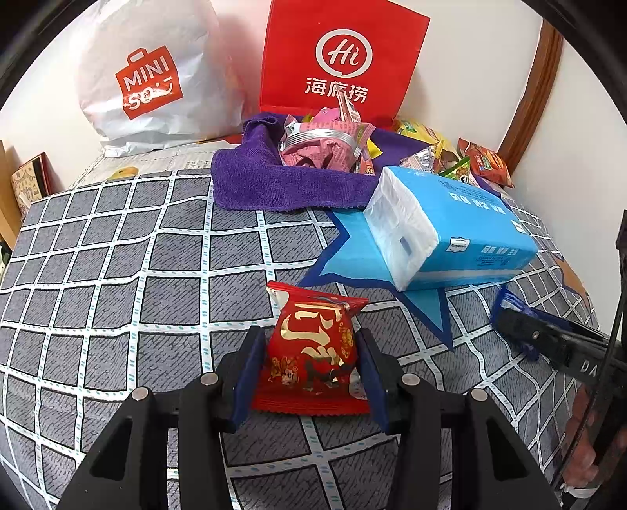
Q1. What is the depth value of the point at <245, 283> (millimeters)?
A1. I'd say 146 mm.

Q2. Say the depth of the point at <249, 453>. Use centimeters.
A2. Estimated at 8.1 cm.

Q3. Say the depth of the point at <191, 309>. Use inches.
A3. 5.0 in from the camera.

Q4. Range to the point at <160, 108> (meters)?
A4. The point at <160, 108> sits about 0.219 m away.

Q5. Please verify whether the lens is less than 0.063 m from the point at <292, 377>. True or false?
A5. false

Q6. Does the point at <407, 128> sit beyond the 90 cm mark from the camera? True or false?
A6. false

